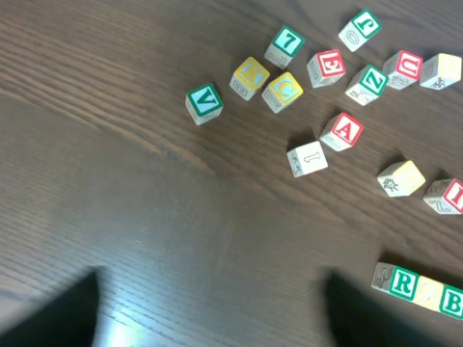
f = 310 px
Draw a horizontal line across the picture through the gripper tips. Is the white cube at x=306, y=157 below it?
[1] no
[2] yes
[1]
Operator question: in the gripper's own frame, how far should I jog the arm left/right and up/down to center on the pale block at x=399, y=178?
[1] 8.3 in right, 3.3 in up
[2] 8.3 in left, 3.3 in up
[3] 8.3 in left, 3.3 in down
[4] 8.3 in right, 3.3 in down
[4]
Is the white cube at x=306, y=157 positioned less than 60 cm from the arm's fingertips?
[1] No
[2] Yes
[2]
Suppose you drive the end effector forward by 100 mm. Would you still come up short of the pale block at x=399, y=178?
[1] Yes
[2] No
[1]
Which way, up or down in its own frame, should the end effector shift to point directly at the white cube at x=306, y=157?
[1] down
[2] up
[1]
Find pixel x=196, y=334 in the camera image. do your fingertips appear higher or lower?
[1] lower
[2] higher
[2]
